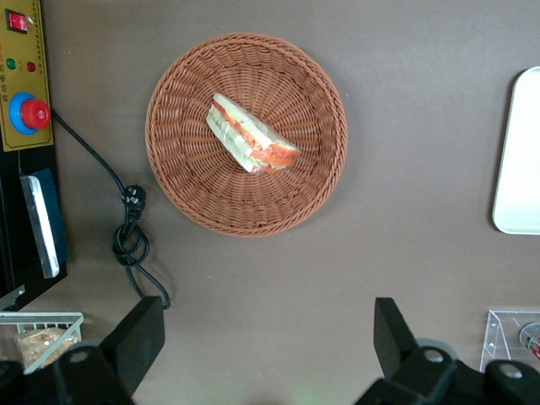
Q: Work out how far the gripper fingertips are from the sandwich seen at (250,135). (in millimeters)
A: 323
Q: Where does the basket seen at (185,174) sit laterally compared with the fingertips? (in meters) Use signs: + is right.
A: -0.16
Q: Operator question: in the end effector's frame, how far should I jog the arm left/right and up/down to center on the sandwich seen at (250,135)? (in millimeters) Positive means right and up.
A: (-48, 69)
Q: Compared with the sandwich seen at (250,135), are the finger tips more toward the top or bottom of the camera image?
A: bottom
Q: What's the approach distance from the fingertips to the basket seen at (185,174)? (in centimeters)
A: 41
